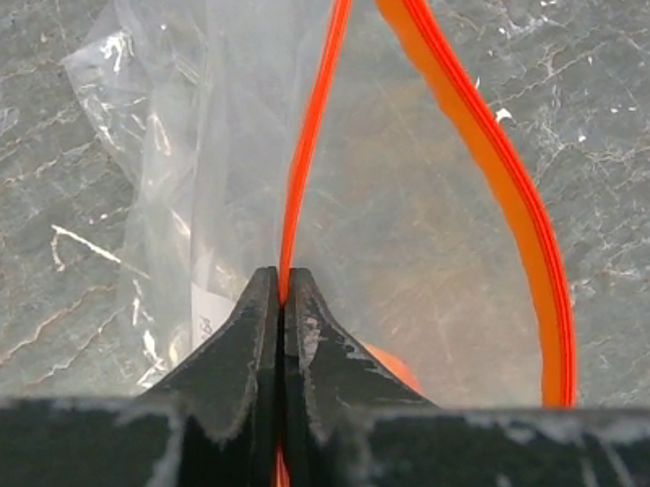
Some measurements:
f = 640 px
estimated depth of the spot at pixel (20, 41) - 0.34 metres.
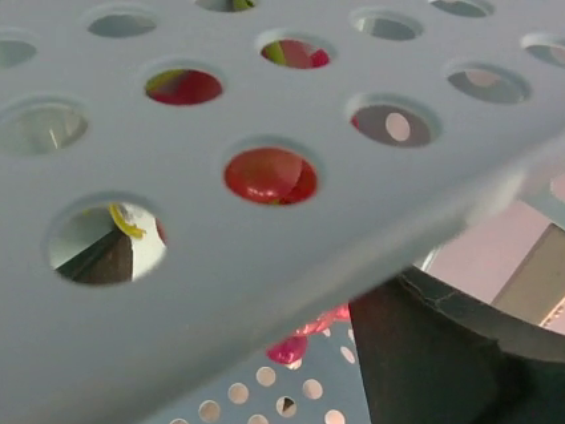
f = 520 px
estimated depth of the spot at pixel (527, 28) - 0.07 metres.
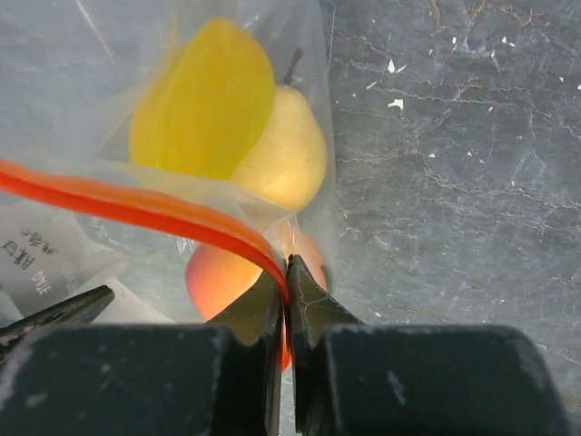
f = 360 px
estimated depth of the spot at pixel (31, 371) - 0.03 metres.
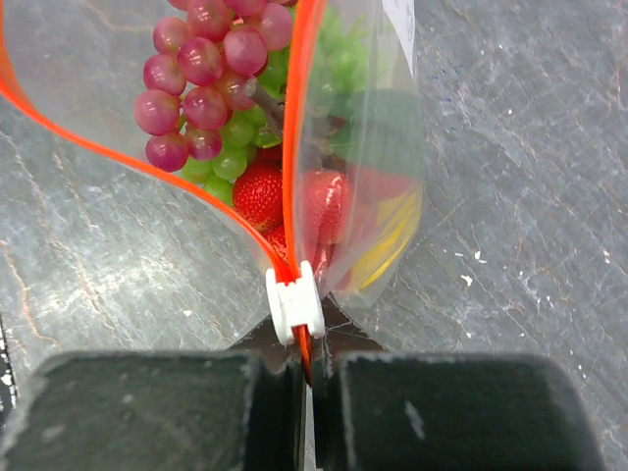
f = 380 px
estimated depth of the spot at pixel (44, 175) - 0.31 metres.
